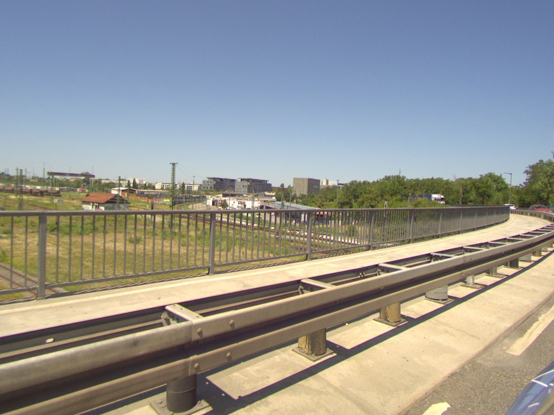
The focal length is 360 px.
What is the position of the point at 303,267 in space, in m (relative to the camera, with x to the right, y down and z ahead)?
(3.41, 7.48, 48.10)

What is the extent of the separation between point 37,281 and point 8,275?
16.4 feet

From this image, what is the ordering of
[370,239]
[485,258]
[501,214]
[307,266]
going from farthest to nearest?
[307,266]
[501,214]
[370,239]
[485,258]

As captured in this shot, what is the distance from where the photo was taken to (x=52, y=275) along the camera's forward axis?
3668 centimetres

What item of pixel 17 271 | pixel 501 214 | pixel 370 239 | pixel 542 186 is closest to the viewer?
pixel 370 239

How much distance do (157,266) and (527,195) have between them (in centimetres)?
8002

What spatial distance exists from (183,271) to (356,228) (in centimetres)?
3565

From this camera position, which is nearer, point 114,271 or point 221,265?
point 114,271

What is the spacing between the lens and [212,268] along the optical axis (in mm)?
43640

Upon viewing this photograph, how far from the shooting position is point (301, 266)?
48.2 metres

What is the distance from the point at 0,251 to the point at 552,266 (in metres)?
52.7

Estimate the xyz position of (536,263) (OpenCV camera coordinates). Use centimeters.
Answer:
(574, 119, 855)

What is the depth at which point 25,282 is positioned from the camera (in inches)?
1366

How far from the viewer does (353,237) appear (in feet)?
28.0

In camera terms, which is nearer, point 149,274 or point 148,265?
point 149,274

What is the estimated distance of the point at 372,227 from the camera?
9.03 meters

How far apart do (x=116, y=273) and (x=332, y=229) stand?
3621 centimetres

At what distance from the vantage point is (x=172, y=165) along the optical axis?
69.2m

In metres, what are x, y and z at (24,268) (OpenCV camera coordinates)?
(-28.52, 6.64, 39.22)

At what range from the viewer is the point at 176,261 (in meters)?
46.7

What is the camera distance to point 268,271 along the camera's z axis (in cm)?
4367

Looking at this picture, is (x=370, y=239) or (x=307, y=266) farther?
(x=307, y=266)

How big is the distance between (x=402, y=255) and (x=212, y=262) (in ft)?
134
